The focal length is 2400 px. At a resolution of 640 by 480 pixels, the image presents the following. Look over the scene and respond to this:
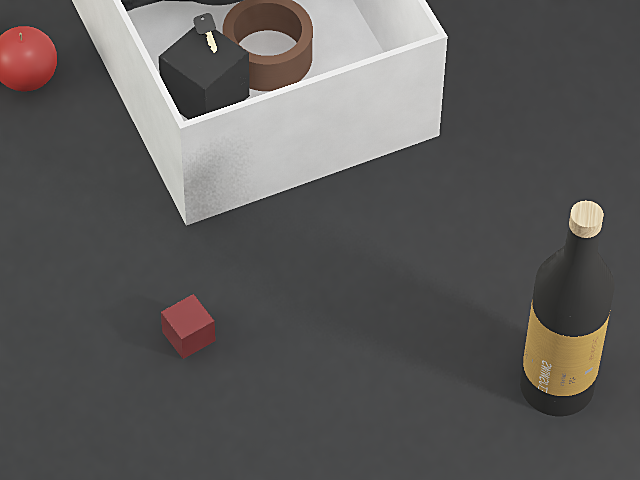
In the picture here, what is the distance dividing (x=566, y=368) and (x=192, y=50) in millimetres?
558

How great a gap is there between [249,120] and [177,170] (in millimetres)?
101

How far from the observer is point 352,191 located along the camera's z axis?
2590 millimetres

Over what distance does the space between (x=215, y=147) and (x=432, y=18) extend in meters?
0.266

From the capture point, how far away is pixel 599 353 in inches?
93.18

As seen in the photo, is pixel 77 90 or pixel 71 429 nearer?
pixel 71 429

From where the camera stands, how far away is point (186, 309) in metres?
2.454

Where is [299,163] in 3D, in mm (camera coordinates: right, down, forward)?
(-22, -82, 2562)

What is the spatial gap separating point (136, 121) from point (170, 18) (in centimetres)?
15.9

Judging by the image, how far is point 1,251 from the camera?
100.04 inches

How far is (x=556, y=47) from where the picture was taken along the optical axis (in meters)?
2.708

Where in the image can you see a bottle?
[568,319]

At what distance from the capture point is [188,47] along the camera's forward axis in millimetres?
2598

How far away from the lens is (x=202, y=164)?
248.8 cm

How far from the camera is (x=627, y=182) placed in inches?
102.39

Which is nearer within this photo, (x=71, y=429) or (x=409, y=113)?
(x=71, y=429)

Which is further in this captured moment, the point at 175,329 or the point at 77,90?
the point at 77,90

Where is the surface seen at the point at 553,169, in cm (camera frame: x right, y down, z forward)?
(25.4, -7.7, 261.0)
